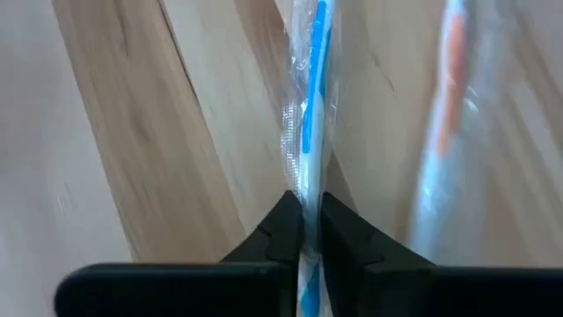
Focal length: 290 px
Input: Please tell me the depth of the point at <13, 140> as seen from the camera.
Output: 11.1 cm.
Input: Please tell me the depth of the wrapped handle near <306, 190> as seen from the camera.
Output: 10.5 cm.
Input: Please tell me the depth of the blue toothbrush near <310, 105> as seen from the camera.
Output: 11.2 cm.
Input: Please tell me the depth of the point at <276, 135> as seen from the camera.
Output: 11.4 cm.
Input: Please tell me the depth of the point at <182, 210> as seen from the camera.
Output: 10.9 cm.
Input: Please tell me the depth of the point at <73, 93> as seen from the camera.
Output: 11.4 cm.
